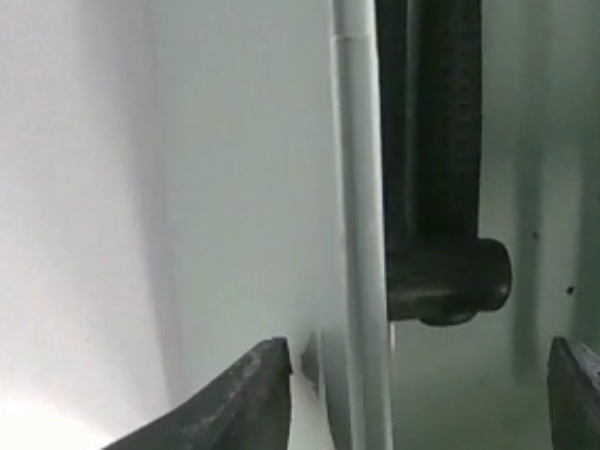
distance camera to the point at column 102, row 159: 8.1 inches
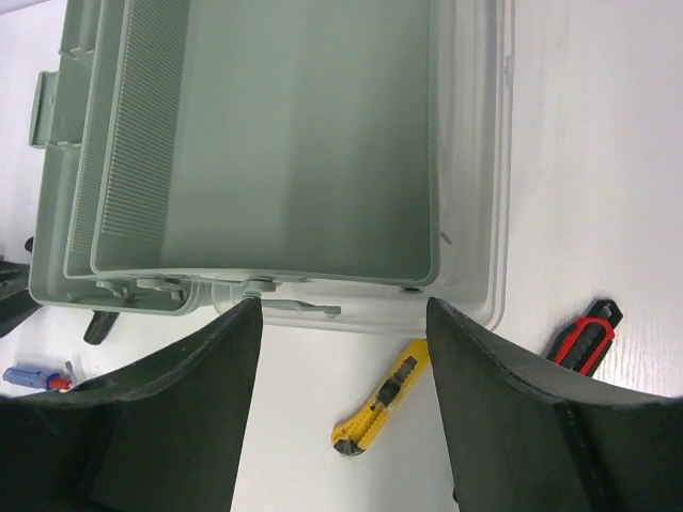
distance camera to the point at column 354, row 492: 14.7 inches
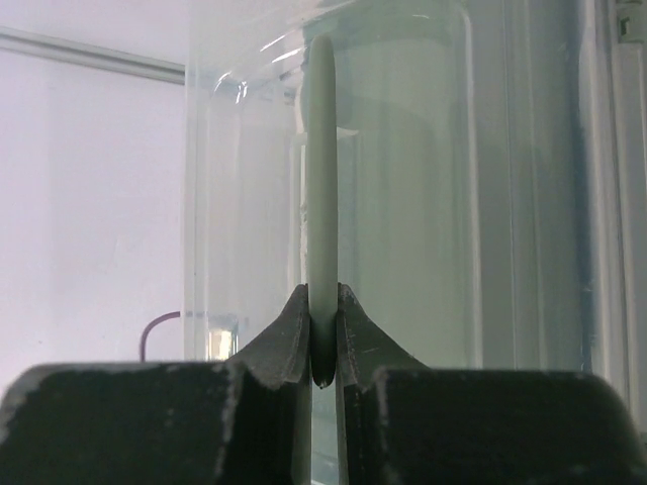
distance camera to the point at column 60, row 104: 27.0 inches
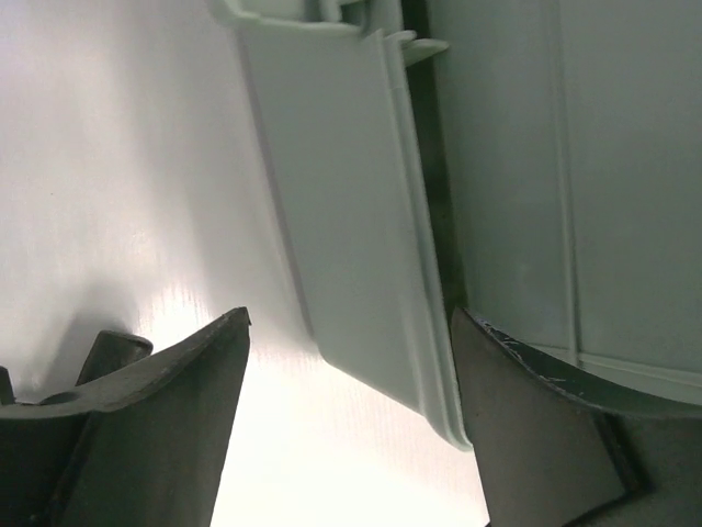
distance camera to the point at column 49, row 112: 6.2 inches
